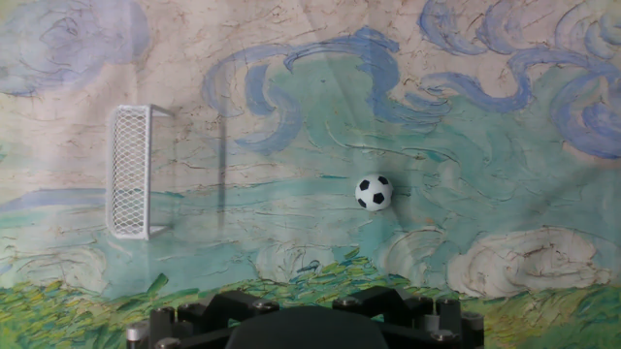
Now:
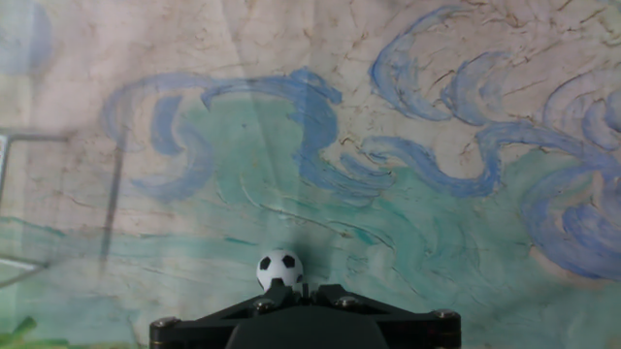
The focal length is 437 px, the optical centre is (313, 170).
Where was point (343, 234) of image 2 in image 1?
[416, 157]
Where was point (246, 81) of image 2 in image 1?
[319, 44]
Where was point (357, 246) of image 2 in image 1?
[429, 165]
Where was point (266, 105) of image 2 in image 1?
[338, 61]
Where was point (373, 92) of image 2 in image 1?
[423, 38]
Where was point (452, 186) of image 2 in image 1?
[496, 104]
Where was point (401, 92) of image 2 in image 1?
[445, 36]
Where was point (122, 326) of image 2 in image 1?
[245, 264]
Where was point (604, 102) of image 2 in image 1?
[598, 23]
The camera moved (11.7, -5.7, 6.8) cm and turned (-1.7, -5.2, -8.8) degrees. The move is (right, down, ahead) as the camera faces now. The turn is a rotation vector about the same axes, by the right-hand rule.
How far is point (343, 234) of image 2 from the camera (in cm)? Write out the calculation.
In image 1: (416, 157)
Lens distortion: small
Without the rotation = (416, 157) rotated by (1.7, 5.2, 8.8) degrees = (461, 163)
Disparity in x = 461 - 343 = 118 px
Pixels from centre = 461 - 313 = 148 px
Depth = (focal length * move right - pixels from centre * move ahead) / disparity = (437 * 11.7 - 148 * 6.8) / 118 = (5112.9 - 1006.4) / 118 = 4106.5 / 118 = 34.8 cm
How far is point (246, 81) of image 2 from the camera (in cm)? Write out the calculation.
In image 1: (319, 44)
Lens distortion: small
Without the rotation = (319, 44) rotated by (1.7, 5.2, 8.8) degrees = (380, 34)
Disparity in x = 380 - 246 = 134 px
Pixels from centre = 380 - 313 = 67 px
Depth = (focal length * move right - pixels from centre * move ahead) / disparity = (437 * 11.7 - 67 * 6.8) / 134 = (5112.9 - 455.6) / 134 = 4657.3 / 134 = 34.8 cm
